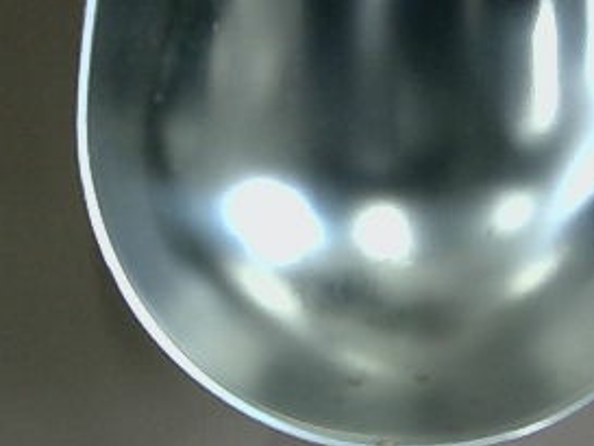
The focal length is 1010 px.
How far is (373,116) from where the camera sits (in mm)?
147

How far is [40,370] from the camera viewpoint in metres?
0.202

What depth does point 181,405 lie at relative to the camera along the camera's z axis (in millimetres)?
206

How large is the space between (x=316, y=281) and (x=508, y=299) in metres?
0.029

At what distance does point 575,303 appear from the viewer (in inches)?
6.02

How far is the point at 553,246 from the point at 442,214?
1.8cm

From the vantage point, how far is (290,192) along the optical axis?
0.148 m

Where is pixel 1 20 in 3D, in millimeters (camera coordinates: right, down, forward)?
(-52, -36, 176)

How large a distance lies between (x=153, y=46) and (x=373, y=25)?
32 millimetres

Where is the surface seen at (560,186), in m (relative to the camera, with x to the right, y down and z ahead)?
(0.040, -0.006, 0.151)

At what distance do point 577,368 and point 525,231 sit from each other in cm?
2.2

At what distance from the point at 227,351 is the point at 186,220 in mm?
20

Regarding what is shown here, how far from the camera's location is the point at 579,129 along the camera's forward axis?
0.496ft

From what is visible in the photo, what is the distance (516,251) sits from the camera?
0.494 ft

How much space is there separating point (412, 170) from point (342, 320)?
24mm

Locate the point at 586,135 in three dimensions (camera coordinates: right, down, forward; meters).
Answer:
(0.044, -0.013, 0.152)

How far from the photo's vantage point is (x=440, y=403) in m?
0.146

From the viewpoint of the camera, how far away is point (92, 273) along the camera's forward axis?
19.5cm
